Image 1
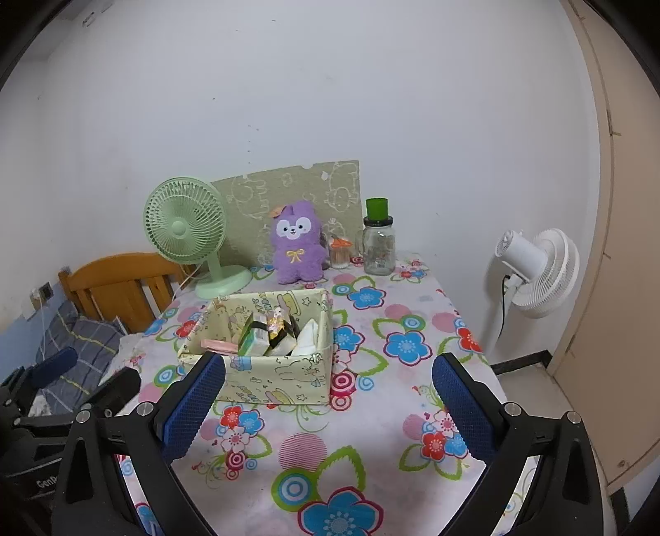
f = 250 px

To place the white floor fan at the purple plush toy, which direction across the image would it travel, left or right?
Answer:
left
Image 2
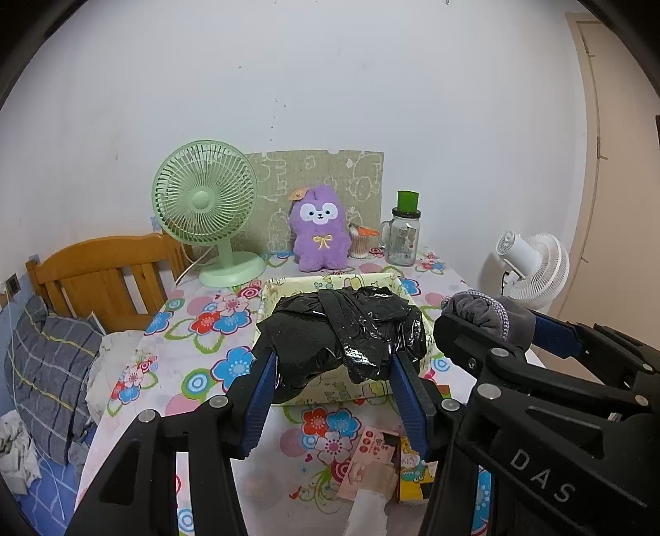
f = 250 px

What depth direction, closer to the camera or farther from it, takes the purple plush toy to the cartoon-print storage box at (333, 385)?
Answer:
closer
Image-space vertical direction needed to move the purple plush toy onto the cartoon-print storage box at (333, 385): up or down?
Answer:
down
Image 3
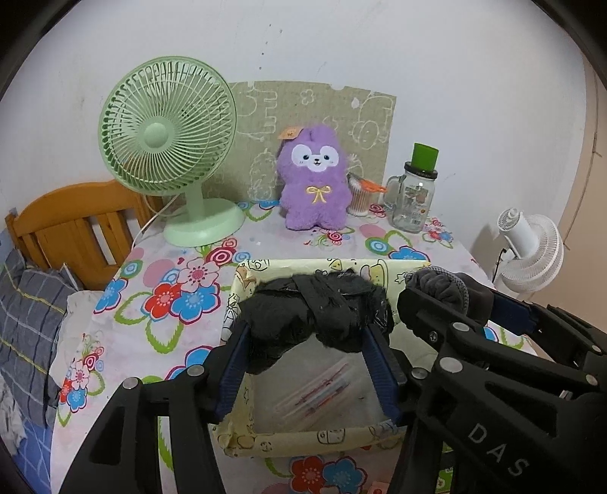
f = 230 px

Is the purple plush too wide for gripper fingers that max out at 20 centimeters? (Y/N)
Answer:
N
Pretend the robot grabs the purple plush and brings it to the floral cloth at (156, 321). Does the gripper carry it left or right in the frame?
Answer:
left
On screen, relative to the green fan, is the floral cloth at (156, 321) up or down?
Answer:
down
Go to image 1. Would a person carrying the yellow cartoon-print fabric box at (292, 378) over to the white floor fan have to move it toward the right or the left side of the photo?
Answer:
right
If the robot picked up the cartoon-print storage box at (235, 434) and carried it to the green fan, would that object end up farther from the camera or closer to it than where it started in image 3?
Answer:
farther
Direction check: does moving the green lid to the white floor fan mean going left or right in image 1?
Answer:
right
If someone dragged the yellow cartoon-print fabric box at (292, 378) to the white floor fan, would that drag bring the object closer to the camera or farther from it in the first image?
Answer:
farther
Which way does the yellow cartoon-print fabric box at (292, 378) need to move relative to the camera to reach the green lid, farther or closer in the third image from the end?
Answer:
farther
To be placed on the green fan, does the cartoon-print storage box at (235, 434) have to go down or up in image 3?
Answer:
up
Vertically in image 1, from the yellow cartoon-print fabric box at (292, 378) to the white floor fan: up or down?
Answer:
up
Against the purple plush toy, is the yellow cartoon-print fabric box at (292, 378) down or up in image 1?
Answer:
down
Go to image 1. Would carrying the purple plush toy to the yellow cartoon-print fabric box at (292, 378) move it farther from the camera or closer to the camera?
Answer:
closer
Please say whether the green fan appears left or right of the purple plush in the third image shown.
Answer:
left
